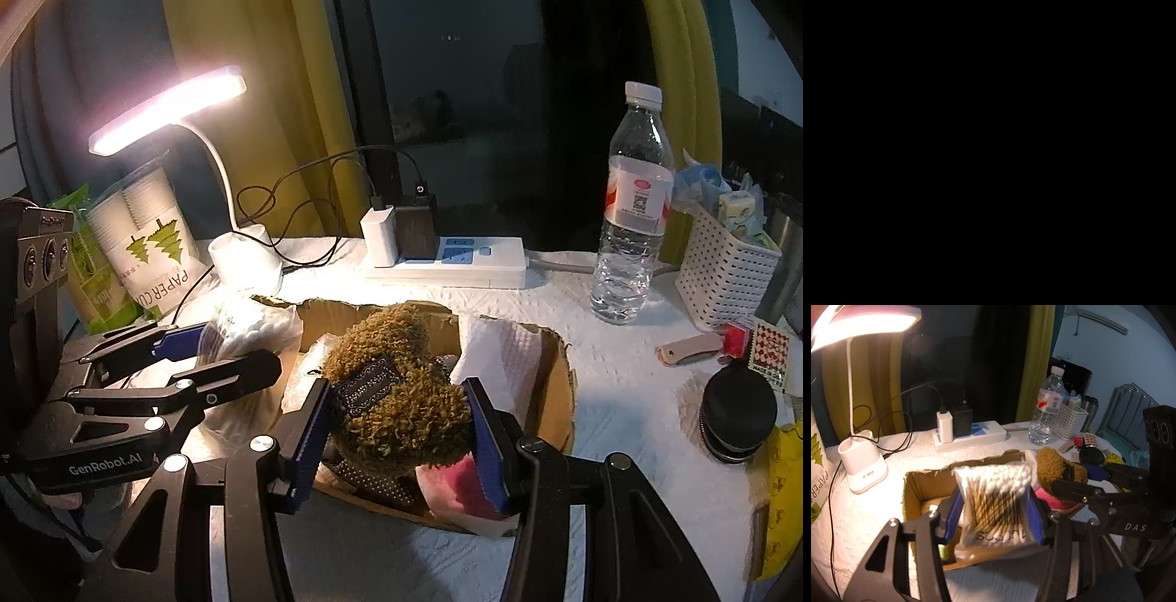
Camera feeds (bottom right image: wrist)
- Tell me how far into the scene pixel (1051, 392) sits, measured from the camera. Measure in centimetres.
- Approximately 29.6 cm.
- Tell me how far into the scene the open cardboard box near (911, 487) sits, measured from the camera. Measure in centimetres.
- Approximately 16.3 cm.
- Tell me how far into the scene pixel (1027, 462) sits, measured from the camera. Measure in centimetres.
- Approximately 22.8 cm.
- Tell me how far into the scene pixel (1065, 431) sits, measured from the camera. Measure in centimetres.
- Approximately 42.9 cm.
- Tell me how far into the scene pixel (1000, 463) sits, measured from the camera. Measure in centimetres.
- Approximately 22.4 cm.
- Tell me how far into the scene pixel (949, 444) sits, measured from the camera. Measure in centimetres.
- Approximately 30.0 cm.
